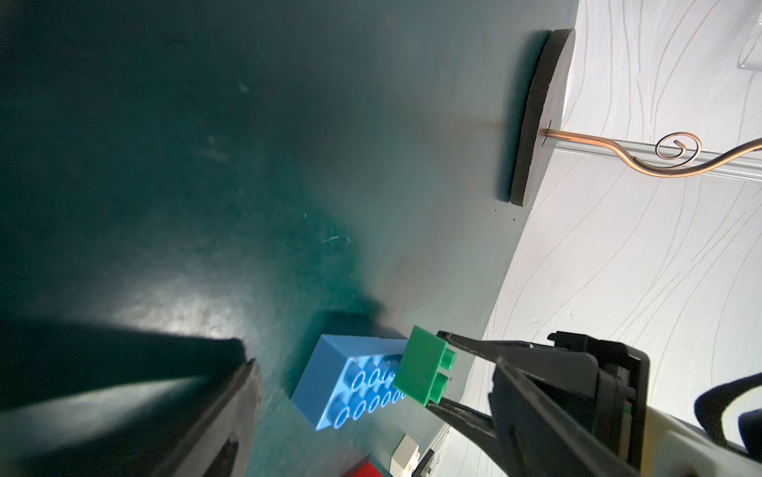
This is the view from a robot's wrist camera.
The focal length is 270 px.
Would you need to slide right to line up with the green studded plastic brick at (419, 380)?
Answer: yes
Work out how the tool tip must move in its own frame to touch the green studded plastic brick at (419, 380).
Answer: Shift 21 millimetres right, 39 millimetres down and 29 millimetres forward.
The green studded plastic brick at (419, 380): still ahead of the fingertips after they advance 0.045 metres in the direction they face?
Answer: no
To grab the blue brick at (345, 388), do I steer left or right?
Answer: My answer: left.
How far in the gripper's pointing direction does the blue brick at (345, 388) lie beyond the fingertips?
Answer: Estimated 16 millimetres.
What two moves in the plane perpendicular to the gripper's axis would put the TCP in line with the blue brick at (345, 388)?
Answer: Aligning the claw with the blue brick at (345, 388) in the end effector's frame takes 15 millimetres left and 26 millimetres down.
